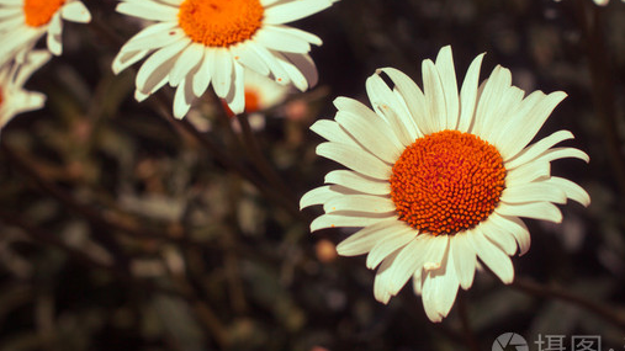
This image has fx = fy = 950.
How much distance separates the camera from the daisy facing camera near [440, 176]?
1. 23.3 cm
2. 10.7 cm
1
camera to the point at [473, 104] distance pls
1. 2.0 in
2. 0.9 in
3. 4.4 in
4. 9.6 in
4
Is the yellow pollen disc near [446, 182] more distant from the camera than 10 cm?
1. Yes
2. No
1
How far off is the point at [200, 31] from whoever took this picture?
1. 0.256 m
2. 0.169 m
1
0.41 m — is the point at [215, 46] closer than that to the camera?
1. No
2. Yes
2
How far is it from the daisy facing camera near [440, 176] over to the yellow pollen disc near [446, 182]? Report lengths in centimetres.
0.3 cm
